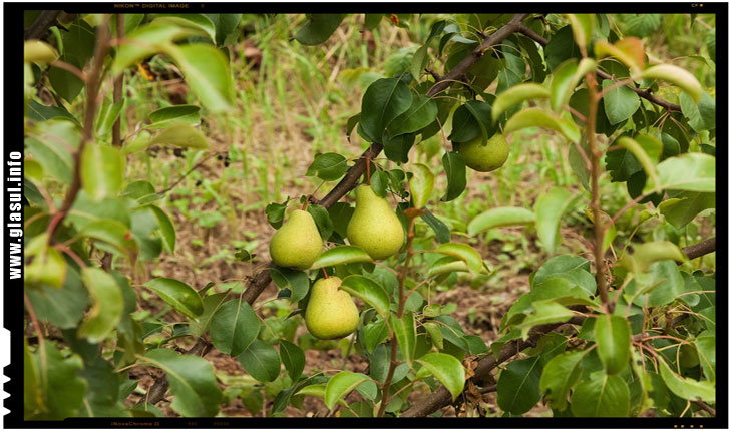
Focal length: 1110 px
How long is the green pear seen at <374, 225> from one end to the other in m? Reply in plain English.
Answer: It comes to about 0.09m.
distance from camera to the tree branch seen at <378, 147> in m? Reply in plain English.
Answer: Somewhere near 1.43m.
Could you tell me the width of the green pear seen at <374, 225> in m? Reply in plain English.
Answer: 0.06m wide.
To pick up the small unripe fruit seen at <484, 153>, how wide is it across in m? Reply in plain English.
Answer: I'd put it at 0.06m.
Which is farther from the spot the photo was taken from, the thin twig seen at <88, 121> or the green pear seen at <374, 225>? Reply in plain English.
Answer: The green pear sits farther back.
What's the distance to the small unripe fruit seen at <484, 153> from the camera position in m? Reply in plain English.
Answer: The camera is 1.42m from the small unripe fruit seen at <484, 153>.
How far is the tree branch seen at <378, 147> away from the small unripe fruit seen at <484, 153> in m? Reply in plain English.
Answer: Best guess: 0.14m.
